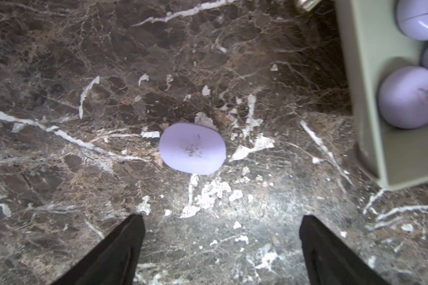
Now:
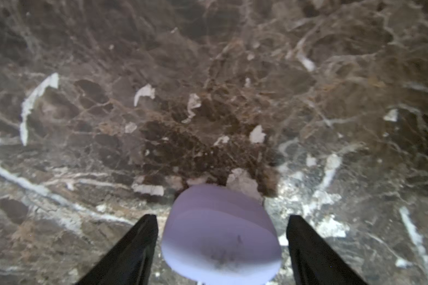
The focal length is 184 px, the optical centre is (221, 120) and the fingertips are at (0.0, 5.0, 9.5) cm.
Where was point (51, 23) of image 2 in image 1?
[96, 52]
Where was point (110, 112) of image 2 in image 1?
[126, 91]
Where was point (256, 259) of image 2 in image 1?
[210, 147]
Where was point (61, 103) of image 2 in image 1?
[101, 91]
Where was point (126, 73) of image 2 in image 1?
[133, 70]
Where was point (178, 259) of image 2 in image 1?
[169, 155]
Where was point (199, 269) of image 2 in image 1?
[180, 158]
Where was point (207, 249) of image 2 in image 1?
[183, 145]
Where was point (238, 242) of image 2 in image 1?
[198, 138]
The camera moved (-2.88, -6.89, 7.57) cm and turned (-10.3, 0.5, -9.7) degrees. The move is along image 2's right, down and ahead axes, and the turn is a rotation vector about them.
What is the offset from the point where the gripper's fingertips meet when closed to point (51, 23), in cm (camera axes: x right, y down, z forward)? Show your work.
Same point in image 1: (96, 52)
Lens distortion: small
Corrected for the turn = (96, 52) rotated by (10.3, -0.5, 9.7) degrees = (98, -13)
Shift in x = 98 - 51 = 47 px
Pixels from centre = 98 - 221 = -123 px
Depth = (focal length * move right - pixels from centre * move ahead) / shift = (184 * (-2.88) - (-123) * 7.57) / 47 = (-529.92 - (-931.11)) / 47 = 401.19 / 47 = 8.5 cm
Right of the camera: about -7.9 cm
Down from the camera: about -4.2 cm
Offset = (right, down, depth) - fingertips = (-7.9, -4.2, 8.5) - (0.0, 5.0, 9.5) = (-7.9, -9.2, -1.0) cm
Between the fingers? no
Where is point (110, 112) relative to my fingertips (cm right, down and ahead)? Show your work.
Same point in image 1: (126, 91)
Lens distortion: small
Corrected for the turn = (126, 91) rotated by (10.3, -0.5, 9.7) degrees = (128, 39)
Shift in y = 39 - 112 = -73 px
Pixels from centre = 39 - 120 = -81 px
Depth = (focal length * move down - pixels from centre * move ahead) / shift = (184 * (-6.89) - (-81) * 7.57) / (-73) = (-1267.76 - (-613.17)) / (-73) = -654.59 / (-73) = 9.0 cm
Right of the camera = (x - centre x) * depth / focal length = (110 - 221) * 9.0 / 184 = -5.4 cm
Down from the camera = (y - centre y) * depth / focal length = (112 - 120) * 9.0 / 184 = -0.4 cm
Offset = (right, down, depth) - fingertips = (-5.4, -0.4, 9.0) - (0.0, 5.0, 9.5) = (-5.4, -5.4, -0.5) cm
Between the fingers? no
